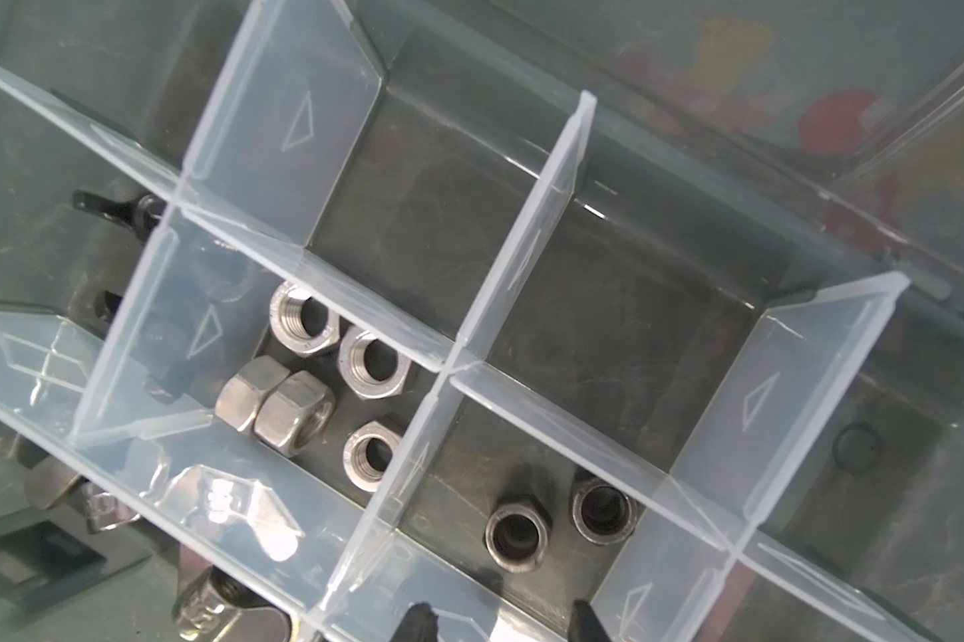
From the camera's view, does the grey organizer box @ <324, 554> sit left or right of the gripper?
Answer:
left
Could you work out how the grey organizer box @ <324, 554> must move to reach the shiny-rimmed nut @ <374, 440>, in terms of the camera's left/right, up/down and forward/back? (in inches)
Answer:
right 0.2 inches, then up 1.1 inches, then forward 1.1 inches
